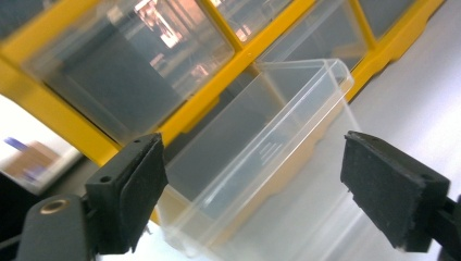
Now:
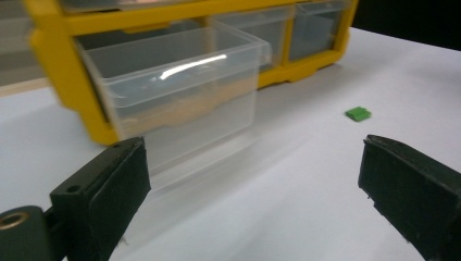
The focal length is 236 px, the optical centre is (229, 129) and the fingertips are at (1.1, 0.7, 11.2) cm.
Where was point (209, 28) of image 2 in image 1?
[262, 74]
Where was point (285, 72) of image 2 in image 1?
[381, 54]
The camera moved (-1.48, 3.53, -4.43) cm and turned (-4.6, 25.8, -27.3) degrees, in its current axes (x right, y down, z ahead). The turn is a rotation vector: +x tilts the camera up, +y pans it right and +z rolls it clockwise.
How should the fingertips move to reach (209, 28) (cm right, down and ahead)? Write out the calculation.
Match in image 1: (262, 74)
Lens distortion: small
With the camera's turn undone = (262, 74) rotated by (4.6, -25.8, 27.3) degrees = (185, 50)
Shift in x = 185 - 209 = -24 px
Pixels from centre = 185 - 229 = -44 px
Depth = (focal length * move right - pixels from centre * move ahead) / shift = (236 * (-1.48) - (-44) * (-4.43)) / (-24) = (-349.28 - 194.92) / (-24) = -544.2 / (-24) = 22.7 cm
Right of the camera = (x - centre x) * depth / focal length = (209 - 229) * 22.7 / 236 = -1.9 cm
Down from the camera = (y - centre y) * depth / focal length = (28 - 129) * 22.7 / 236 = -9.7 cm
From the fingertips = (right, down, depth) - fingertips = (-1.9, -9.7, 22.7) - (1.1, 0.7, 11.2) = (-3.0, -10.4, 11.5) cm
If I closed now, would that point be between the fingertips? no
